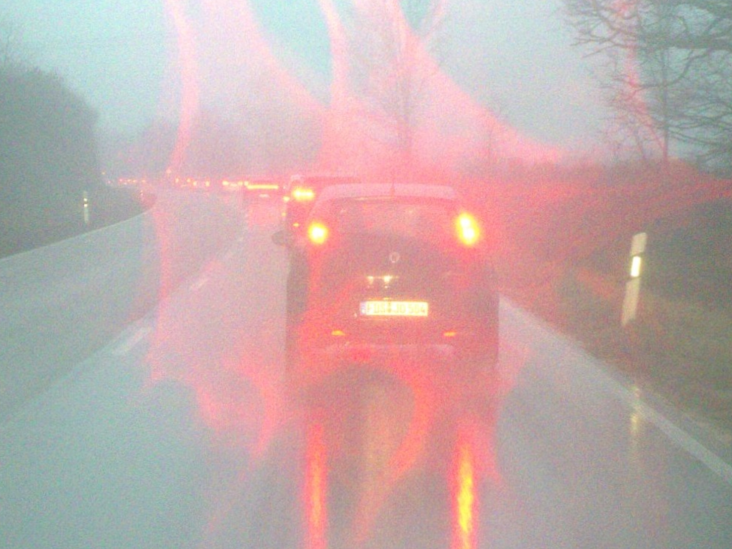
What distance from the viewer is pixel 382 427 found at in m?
19.0

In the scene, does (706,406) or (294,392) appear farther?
(294,392)

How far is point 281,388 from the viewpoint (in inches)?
746

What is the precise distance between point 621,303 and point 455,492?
604 centimetres

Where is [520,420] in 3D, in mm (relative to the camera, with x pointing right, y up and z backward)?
(1127, -1062, -18856)

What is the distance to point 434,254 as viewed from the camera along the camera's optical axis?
62.1 feet

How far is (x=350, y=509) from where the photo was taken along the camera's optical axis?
18885mm

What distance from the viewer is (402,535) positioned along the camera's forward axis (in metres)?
18.9

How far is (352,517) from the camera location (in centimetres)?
1886

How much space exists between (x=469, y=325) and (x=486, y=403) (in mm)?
595

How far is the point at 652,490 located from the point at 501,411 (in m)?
6.07

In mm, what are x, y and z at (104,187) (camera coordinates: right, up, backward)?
(-7568, 2501, -74462)

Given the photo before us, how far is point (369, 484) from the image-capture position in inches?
744

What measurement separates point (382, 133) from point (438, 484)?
2606mm

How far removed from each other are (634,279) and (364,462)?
6.36 meters

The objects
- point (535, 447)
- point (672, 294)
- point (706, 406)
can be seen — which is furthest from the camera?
point (672, 294)

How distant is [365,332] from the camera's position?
62.3 feet

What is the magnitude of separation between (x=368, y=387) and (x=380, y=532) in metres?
1.06

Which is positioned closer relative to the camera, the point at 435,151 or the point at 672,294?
the point at 435,151

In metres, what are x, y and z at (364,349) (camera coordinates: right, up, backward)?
(-0.01, -0.55, -18.98)

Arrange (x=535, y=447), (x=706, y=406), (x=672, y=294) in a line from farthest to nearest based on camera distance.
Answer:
1. (x=672, y=294)
2. (x=535, y=447)
3. (x=706, y=406)

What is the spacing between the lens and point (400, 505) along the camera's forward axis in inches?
746

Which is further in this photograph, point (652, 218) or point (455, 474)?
point (652, 218)
